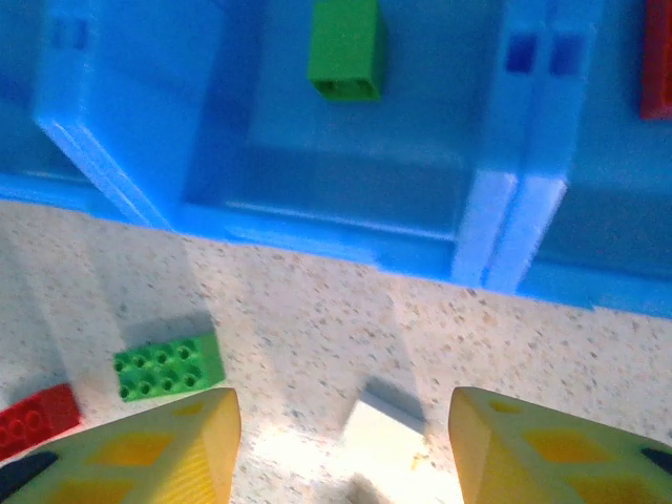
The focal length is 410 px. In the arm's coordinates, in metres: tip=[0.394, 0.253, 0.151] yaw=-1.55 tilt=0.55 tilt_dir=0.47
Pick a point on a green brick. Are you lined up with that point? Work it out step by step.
Green brick: at (345, 47)
Going straight down, the gripper lands at: (407, 326)
Error right in the image: about -0.022 m
Error up in the image: about 0.136 m
Image right, in the arm's axes = (cos(yaw), sin(yaw)) = (cos(-1.55), sin(-1.55)) = (0.021, -1.000)
Image up, in the arm's axes = (-sin(yaw), cos(yaw)) = (1.000, 0.021)
Move = error right * image right + error up * image up = -0.022 * (0.021, -1.000) + 0.136 * (1.000, 0.021) = (0.136, 0.025) m
Target = tip + move = (0.394, 0.253) + (0.136, 0.025) = (0.530, 0.278) m
Length of the move = sqrt(0.136^2 + 0.025^2) = 0.138 m
Lined up (within 0.02 m)? 0.138 >= 0.02, so no
